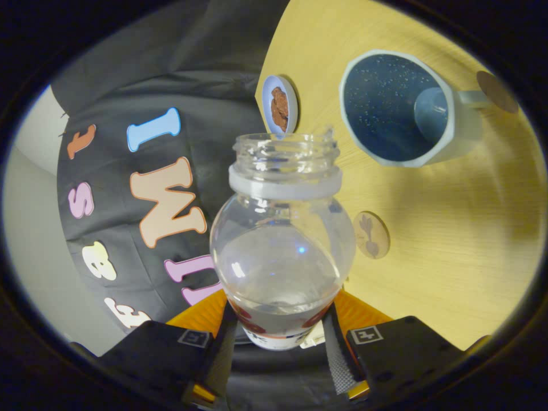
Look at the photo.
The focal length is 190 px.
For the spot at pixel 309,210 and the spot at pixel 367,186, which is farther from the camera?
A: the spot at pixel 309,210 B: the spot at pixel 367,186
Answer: B
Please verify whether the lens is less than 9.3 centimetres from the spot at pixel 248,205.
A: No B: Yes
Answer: B
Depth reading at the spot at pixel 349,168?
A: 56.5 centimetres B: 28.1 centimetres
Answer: B
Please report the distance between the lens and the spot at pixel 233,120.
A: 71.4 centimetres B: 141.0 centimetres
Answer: A
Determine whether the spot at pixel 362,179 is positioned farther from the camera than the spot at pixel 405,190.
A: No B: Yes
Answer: B
